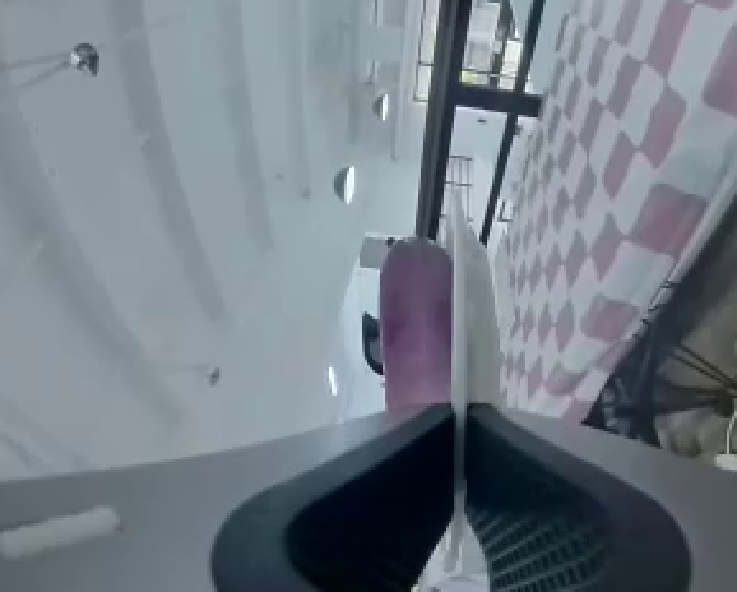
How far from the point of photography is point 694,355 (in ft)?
3.550

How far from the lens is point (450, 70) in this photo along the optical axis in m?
0.901

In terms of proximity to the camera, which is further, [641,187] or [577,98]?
[577,98]

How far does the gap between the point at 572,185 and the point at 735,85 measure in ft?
1.294

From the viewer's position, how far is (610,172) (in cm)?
45.2

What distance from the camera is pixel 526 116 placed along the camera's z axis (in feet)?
3.133

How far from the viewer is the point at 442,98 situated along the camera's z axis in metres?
0.966

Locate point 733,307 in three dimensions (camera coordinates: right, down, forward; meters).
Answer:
(1.192, 0.092, 0.935)

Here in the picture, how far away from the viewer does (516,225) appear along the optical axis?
104.6 centimetres

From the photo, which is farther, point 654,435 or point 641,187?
point 654,435

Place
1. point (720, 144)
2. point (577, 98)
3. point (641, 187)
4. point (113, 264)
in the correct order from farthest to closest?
point (113, 264) → point (577, 98) → point (641, 187) → point (720, 144)

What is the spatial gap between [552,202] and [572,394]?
39.1cm

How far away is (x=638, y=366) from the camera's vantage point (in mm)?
1353

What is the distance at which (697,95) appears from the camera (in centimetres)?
24.8

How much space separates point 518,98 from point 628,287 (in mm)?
740

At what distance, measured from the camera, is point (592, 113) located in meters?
0.518

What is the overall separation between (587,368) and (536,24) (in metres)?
0.869

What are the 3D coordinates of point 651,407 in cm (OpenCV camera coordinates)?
(106.4, 48.2, 124.4)

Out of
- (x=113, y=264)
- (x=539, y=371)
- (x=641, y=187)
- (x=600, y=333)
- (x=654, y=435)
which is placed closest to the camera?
(x=641, y=187)

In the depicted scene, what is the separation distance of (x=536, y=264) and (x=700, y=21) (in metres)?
0.621

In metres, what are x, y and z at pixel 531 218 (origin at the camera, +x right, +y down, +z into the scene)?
(0.399, -0.188, 0.879)

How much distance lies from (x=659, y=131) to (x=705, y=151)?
0.070 meters

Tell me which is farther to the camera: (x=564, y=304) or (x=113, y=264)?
(x=113, y=264)
